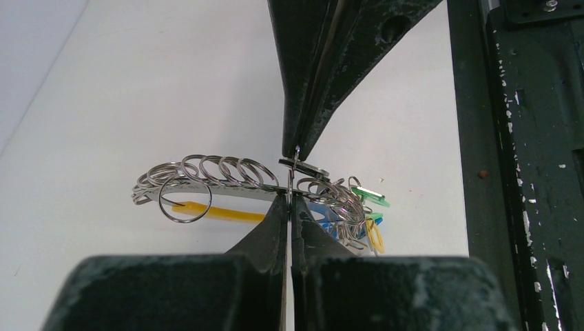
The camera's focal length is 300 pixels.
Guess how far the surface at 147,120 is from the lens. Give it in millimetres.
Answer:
424
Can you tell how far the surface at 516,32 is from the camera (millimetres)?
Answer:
300
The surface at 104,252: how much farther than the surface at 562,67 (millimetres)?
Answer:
79
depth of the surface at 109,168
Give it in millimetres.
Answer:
406
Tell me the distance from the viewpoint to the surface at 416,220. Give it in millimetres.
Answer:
258
